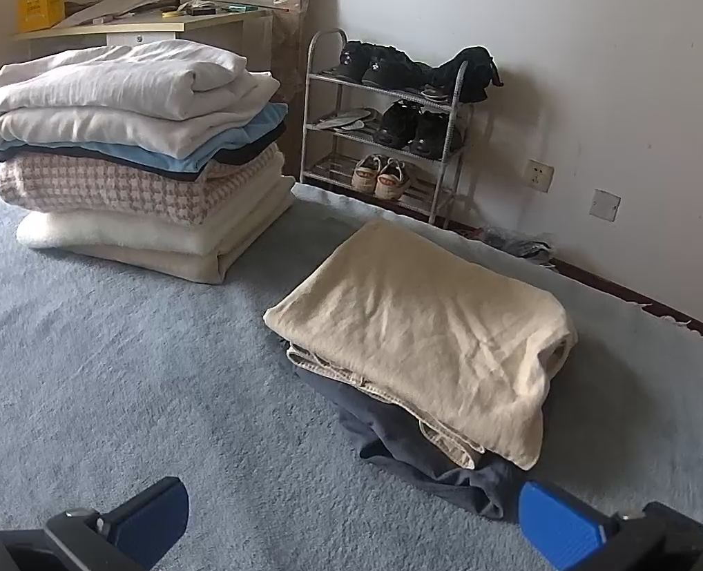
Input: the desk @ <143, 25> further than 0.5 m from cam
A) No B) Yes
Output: B
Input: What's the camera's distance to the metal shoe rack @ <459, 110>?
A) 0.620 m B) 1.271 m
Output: B
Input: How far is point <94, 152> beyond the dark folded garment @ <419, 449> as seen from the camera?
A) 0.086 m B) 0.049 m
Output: A
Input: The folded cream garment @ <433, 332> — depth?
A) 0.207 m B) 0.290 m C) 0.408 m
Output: C
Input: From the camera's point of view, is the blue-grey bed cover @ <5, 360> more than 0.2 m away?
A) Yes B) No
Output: A
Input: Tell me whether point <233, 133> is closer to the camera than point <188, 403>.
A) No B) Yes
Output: A
